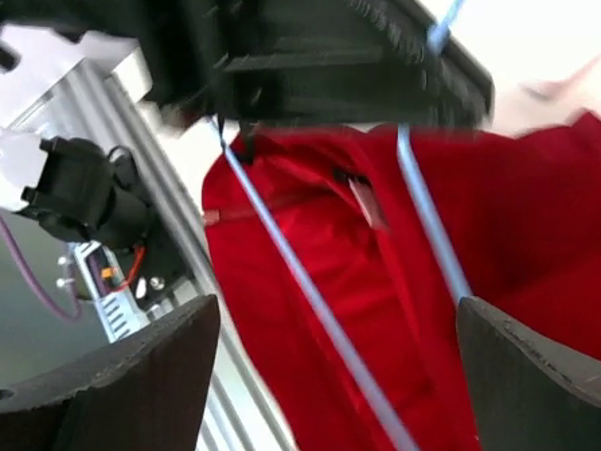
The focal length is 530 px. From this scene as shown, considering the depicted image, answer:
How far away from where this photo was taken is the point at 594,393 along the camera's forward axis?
0.069 m

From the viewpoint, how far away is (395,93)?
15.4 centimetres

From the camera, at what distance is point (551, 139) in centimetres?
39.8

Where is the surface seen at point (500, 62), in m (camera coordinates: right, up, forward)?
(0.182, 0.148, 0.467)

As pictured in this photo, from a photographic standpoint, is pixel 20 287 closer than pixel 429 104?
No

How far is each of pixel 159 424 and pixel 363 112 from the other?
108 millimetres

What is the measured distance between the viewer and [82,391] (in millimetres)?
75

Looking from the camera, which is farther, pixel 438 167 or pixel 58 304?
pixel 58 304

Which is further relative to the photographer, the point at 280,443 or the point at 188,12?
the point at 280,443

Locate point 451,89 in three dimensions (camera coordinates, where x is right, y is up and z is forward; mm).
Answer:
(43, 38, 146)

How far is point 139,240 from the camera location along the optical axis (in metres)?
0.554

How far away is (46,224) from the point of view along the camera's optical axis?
0.488 m

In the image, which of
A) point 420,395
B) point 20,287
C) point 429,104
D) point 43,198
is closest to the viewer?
point 429,104

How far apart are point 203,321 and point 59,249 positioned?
54.4cm

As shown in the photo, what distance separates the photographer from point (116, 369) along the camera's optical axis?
0.285ft

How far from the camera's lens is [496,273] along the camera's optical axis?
0.367 metres

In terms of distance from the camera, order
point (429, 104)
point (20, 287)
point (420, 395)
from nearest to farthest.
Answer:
point (429, 104)
point (420, 395)
point (20, 287)

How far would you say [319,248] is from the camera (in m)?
0.403

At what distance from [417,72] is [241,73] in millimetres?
58

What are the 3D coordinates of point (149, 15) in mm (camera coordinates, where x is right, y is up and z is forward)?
(-45, 63, 162)

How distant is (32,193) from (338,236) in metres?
0.267

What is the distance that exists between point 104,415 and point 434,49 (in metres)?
0.121

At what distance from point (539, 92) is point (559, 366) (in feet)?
1.370
